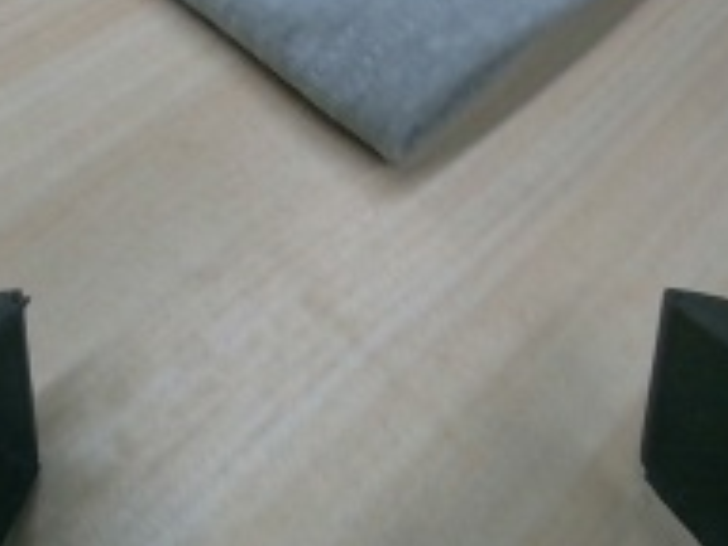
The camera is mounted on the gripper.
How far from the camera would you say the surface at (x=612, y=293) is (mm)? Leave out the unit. 129
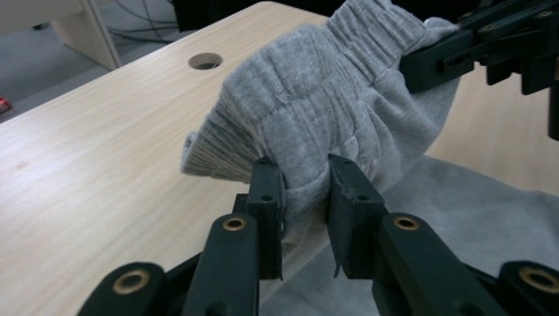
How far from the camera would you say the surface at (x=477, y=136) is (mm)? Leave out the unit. 329
